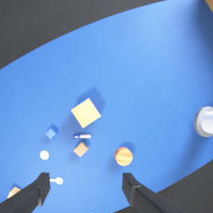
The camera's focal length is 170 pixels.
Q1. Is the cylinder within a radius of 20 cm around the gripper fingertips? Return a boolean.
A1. false

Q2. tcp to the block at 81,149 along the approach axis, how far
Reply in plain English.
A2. Along the tool axis, the block at 81,149 sits beyond the tool tip by 28.5 cm.

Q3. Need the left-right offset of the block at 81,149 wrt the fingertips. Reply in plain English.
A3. The side offset from the fingertips to the block at 81,149 works out to 1.3 cm left.

